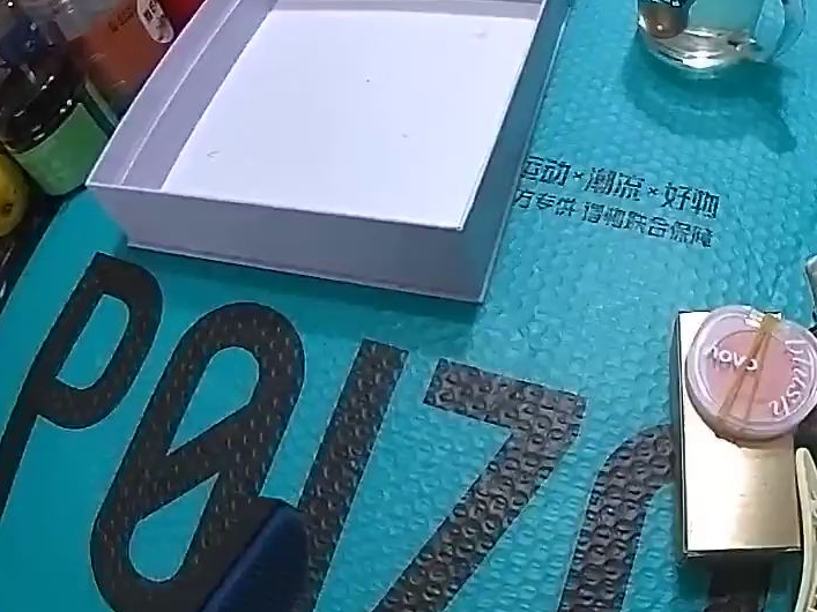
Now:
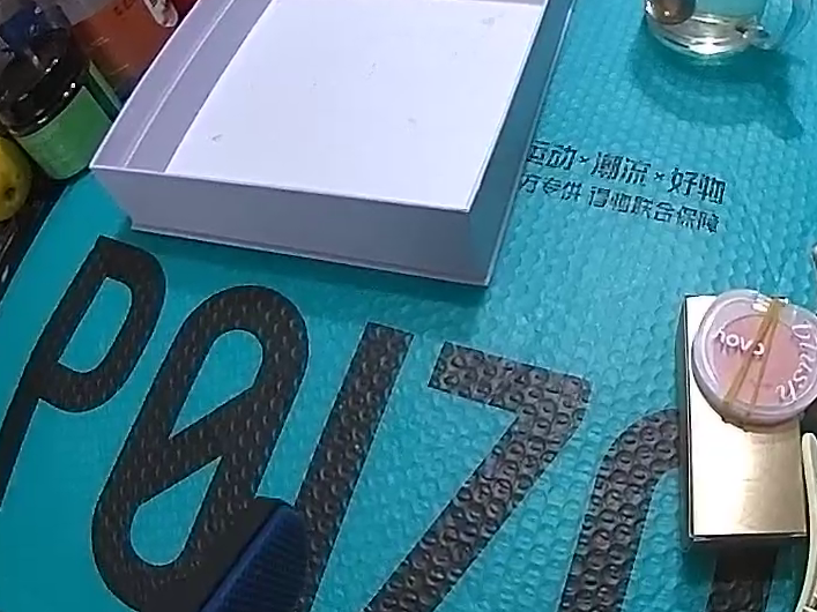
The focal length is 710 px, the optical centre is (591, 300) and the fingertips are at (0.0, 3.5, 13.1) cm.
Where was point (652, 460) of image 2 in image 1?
[647, 475]
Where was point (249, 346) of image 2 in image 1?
[245, 363]
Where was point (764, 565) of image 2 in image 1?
[759, 578]
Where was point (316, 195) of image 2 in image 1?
[309, 213]
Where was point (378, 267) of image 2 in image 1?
[372, 284]
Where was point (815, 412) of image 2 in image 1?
[808, 427]
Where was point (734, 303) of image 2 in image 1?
[727, 318]
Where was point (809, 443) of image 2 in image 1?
[803, 458]
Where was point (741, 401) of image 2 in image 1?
[734, 416]
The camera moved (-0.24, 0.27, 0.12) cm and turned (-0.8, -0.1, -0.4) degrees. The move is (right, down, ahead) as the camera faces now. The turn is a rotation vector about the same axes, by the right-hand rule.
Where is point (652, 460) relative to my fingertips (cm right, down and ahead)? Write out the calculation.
Match in image 1: (647, 475)
Lens distortion: small
Corrected for the turn = (647, 475) rotated by (0.8, 0.1, 0.4) degrees = (647, 465)
Disparity in x = 647 - 652 = -5 px, too small to triangulate
Depth ~ 29.2 cm
Right of the camera ~ 2.6 cm
Down from the camera ~ 6.7 cm
Offset = (right, down, depth) - fingertips = (2.6, 6.7, 29.2) - (0.0, 3.5, 13.1) = (2.6, 3.2, 16.1) cm
Is that point where the fingertips would close? no
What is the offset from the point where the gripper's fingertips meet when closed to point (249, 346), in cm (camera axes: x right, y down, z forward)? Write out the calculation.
Match in image 1: (245, 363)
Lens distortion: too large to triangulate
Depth ~ 31.6 cm
Right of the camera ~ -16.6 cm
Down from the camera ~ 2.3 cm
Offset = (right, down, depth) - fingertips = (-16.6, 2.3, 31.6) - (0.0, 3.5, 13.1) = (-16.6, -1.2, 18.5) cm
Is that point where the fingertips would close? no
